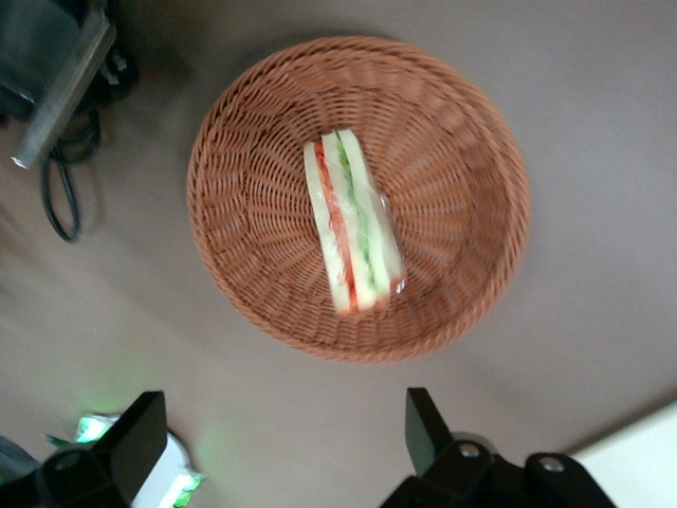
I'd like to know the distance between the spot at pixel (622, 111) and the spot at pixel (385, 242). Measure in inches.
They're about 8.6 inches apart.
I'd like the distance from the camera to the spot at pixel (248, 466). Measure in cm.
The depth is 60.1 centimetres.
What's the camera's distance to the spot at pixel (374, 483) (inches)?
I'd estimate 22.5 inches.
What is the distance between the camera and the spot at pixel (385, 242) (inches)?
Close to 13.4 inches.
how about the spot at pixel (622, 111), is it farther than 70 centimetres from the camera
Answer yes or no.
no
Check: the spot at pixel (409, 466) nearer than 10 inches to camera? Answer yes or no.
no
